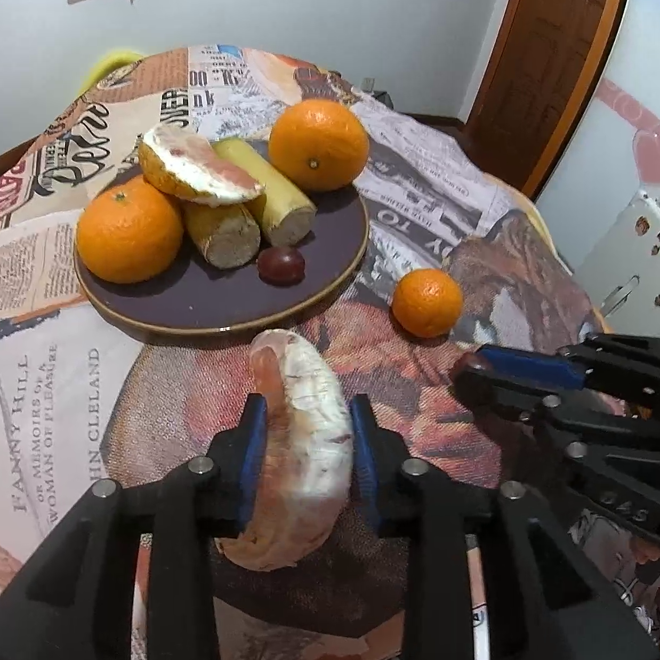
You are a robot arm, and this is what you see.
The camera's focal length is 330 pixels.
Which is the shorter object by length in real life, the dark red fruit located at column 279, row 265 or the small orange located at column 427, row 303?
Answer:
dark red fruit
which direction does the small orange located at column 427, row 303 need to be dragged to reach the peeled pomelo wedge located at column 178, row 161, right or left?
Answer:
left
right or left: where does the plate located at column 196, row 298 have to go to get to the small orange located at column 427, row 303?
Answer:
right
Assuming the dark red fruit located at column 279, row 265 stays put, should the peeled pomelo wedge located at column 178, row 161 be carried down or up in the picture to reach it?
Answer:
down
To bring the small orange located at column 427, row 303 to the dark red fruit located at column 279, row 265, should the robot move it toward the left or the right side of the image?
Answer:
left
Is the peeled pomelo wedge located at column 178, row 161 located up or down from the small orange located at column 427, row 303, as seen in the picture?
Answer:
up
